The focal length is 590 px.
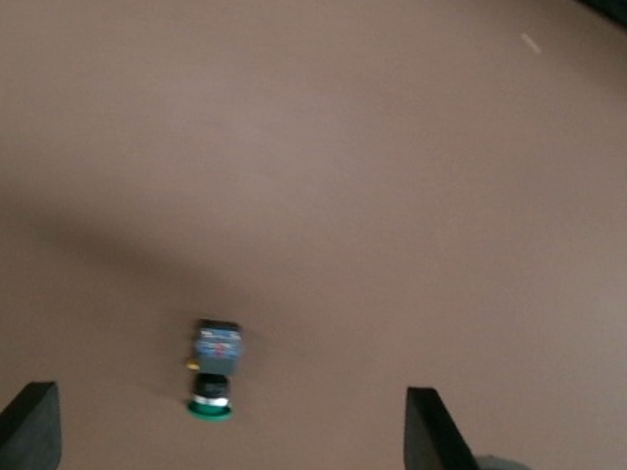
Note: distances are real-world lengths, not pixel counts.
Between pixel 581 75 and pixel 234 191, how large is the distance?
1.144 feet

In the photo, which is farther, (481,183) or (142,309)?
(481,183)

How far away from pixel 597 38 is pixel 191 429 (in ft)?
1.715

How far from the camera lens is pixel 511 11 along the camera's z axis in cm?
54.1

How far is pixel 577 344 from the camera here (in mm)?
604

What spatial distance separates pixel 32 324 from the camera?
487 mm

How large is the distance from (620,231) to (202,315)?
1.354 feet

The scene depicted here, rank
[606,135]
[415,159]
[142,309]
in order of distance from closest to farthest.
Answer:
[142,309]
[415,159]
[606,135]

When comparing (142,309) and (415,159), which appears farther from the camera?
(415,159)

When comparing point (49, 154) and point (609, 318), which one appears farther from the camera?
point (609, 318)

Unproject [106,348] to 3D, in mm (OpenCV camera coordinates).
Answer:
(-178, 97, 504)

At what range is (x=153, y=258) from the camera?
19.75 inches

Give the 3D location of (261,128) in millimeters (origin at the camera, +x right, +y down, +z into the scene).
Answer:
(-45, -92, 507)

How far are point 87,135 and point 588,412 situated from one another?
54.6 cm

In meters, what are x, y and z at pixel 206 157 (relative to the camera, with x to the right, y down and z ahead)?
(-0.092, -0.066, 0.500)

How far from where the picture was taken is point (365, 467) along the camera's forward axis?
572mm

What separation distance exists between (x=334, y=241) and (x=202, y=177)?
13.1cm

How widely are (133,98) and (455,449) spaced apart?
0.429 meters

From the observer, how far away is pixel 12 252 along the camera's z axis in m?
0.475

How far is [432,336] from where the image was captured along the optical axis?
569 millimetres

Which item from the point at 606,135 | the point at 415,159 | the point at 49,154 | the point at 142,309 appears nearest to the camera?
the point at 49,154

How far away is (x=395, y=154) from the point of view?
53.6 cm

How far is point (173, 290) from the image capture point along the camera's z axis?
509mm
